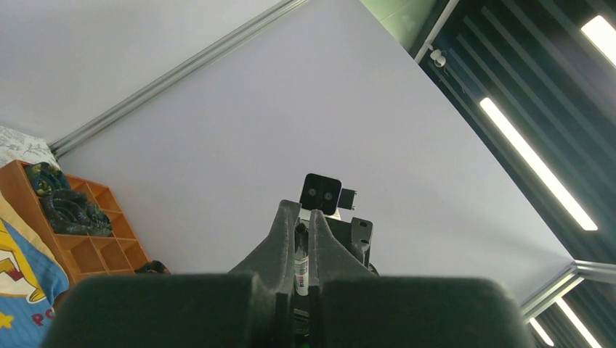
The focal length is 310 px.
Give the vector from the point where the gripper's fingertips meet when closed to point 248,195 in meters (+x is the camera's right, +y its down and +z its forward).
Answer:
(-0.162, 0.029, 0.685)

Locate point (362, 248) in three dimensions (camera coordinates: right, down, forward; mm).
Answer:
(46, 61, 269)

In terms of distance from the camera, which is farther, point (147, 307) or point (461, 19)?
point (461, 19)

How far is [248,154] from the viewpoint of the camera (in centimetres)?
85.2

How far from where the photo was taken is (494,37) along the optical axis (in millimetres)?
1905

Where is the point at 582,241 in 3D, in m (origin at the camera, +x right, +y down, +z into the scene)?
(1.966, 0.464, 2.221)

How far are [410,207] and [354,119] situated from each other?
0.28 metres

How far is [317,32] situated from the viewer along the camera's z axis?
896 millimetres

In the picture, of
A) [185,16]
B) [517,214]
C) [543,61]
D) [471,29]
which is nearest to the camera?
[185,16]

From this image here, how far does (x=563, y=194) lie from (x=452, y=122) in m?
1.81

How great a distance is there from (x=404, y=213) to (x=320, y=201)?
524mm

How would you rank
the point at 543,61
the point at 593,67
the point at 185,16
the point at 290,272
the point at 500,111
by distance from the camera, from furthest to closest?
the point at 500,111, the point at 543,61, the point at 593,67, the point at 185,16, the point at 290,272

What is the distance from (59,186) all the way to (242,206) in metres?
0.39

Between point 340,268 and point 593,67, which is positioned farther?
point 593,67

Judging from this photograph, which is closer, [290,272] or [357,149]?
[290,272]

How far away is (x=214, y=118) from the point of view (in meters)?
0.87

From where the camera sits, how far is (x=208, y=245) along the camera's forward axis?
2.664 feet

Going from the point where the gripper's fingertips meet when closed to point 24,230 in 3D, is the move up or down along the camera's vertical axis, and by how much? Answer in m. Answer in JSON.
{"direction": "down", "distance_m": 0.073}

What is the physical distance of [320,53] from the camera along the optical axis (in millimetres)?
886

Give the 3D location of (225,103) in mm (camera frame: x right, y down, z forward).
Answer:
(-236, -208, 875)

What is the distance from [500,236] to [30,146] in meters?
1.17

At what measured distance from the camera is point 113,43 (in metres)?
0.69

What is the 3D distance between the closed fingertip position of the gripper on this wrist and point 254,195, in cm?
70.0

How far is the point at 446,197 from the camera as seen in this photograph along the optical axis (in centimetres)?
81.1

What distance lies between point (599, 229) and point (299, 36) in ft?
7.82

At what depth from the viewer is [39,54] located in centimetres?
61.2

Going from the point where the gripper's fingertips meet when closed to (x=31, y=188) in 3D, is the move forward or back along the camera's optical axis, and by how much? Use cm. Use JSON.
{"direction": "forward", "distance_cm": 42.2}
